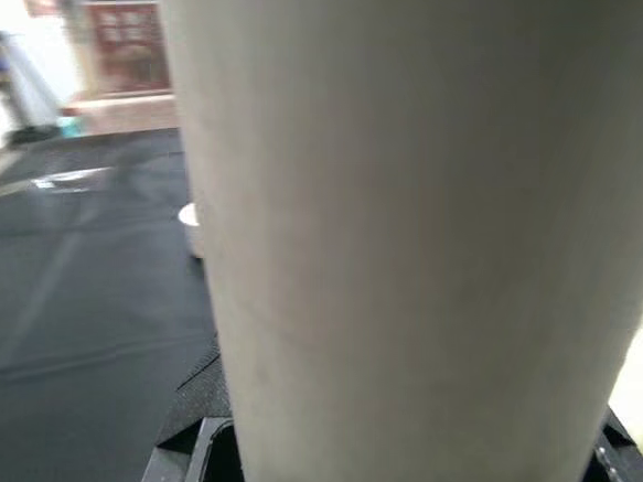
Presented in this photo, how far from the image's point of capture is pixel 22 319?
0.394m

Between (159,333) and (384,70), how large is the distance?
365mm

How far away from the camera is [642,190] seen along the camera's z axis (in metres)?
0.042

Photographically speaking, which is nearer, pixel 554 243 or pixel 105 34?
pixel 554 243

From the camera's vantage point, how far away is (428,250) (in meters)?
0.043

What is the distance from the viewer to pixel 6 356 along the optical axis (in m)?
0.353

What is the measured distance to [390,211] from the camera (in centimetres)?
4.2

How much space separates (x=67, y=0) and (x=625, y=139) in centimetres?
122.8

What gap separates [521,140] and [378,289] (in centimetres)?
1.9

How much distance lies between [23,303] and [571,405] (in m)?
0.474

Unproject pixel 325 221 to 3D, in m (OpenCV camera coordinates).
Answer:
(0.000, -0.002, 0.044)

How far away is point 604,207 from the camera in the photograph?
0.042 m

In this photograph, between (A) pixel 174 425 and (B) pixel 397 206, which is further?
(A) pixel 174 425

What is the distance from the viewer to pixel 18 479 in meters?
0.262

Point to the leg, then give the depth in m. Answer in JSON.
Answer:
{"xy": [415, 228], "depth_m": 0.042}

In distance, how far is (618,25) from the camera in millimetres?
35

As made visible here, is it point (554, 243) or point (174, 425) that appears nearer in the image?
point (554, 243)

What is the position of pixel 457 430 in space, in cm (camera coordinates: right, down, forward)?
(1.6, 2.3, 5.4)
